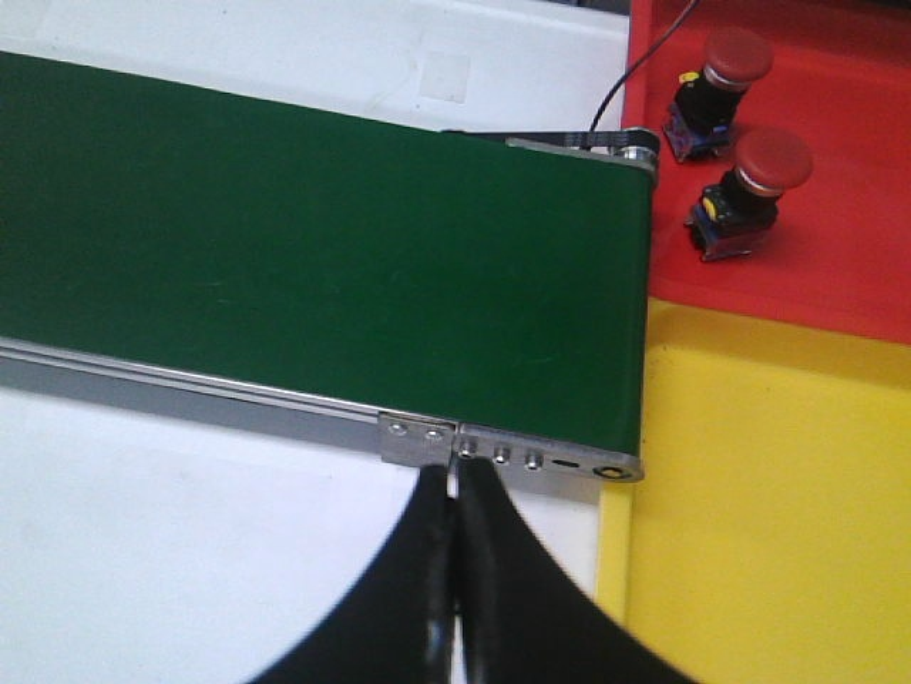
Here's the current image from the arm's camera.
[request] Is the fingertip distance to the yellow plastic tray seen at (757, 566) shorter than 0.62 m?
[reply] yes
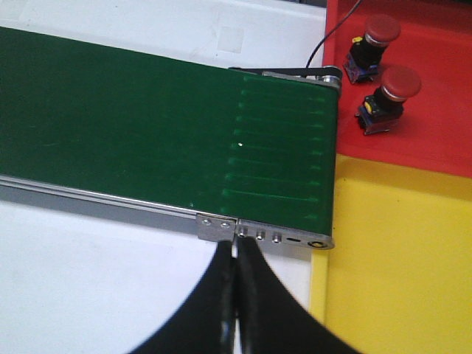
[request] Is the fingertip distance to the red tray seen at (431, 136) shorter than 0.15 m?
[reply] no
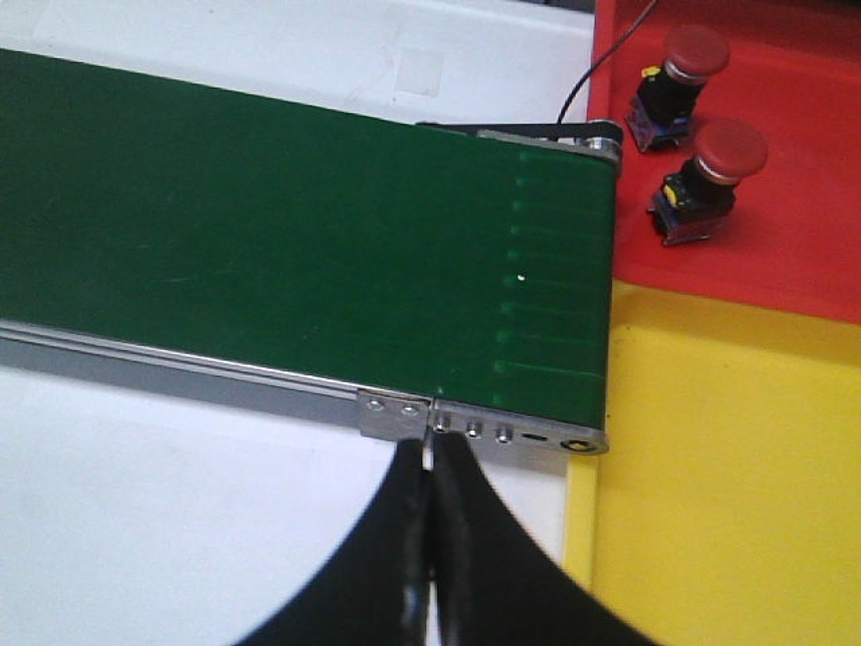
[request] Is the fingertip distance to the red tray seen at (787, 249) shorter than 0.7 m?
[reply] yes
